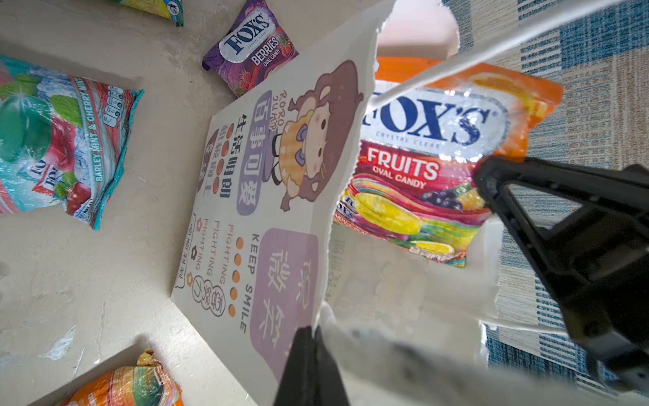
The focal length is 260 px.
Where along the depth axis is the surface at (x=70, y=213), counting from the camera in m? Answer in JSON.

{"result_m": 0.217}

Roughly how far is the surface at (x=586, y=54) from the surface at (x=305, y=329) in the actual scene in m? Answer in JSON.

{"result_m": 0.694}

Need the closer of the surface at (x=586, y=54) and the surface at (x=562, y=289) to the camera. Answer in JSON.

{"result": "surface at (x=562, y=289)"}

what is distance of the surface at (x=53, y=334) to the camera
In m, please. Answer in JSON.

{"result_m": 0.227}

